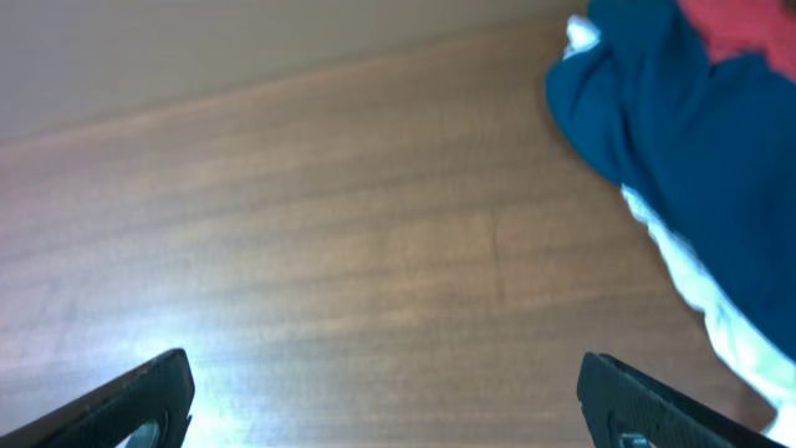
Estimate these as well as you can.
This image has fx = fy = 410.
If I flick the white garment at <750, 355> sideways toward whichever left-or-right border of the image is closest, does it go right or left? Right
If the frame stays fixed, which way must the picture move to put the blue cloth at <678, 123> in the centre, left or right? Left
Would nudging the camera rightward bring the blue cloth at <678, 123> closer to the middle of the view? Yes
